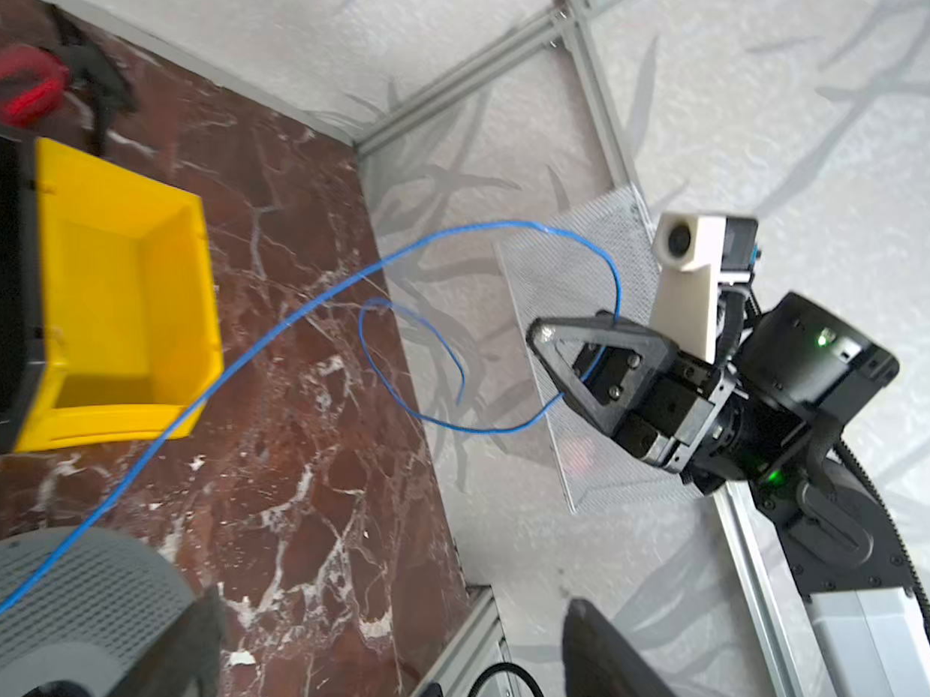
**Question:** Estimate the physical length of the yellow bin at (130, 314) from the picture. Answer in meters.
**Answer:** 0.182 meters

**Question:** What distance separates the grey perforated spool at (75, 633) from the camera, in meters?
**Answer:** 0.278 meters

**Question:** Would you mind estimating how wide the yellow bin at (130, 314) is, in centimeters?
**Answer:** 11.9 centimeters

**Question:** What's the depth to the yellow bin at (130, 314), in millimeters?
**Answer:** 424 millimeters

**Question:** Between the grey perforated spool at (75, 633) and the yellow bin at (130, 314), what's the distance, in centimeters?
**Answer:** 23.0 centimeters

